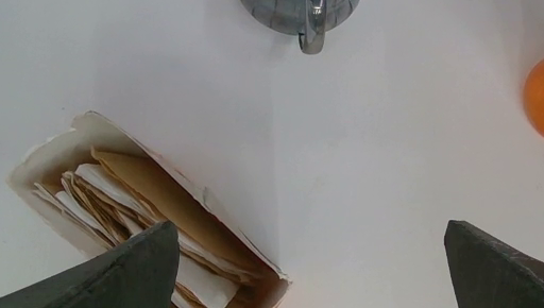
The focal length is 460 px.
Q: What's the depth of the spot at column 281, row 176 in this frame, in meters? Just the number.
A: 0.371
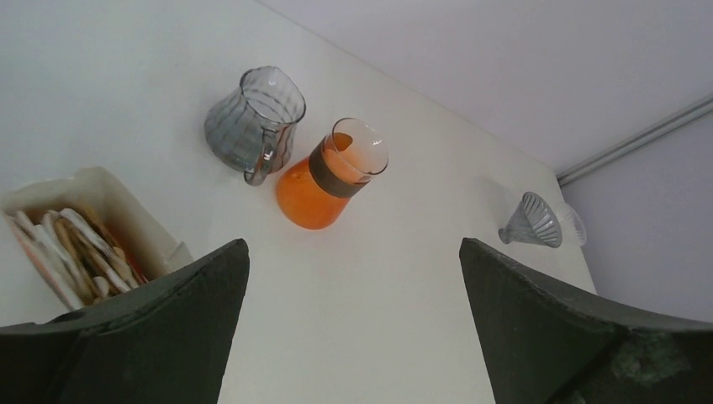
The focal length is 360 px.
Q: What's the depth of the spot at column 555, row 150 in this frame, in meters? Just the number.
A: 0.928
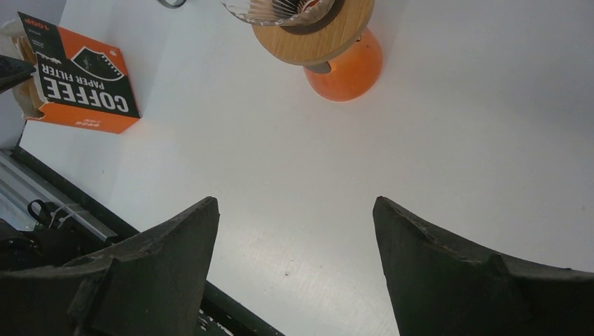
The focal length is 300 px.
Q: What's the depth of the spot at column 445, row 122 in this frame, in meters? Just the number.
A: 0.319
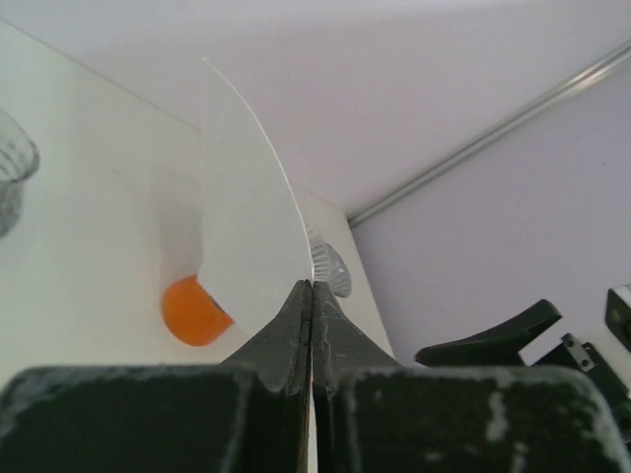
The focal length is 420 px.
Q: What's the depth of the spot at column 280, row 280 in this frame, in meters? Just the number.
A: 0.157
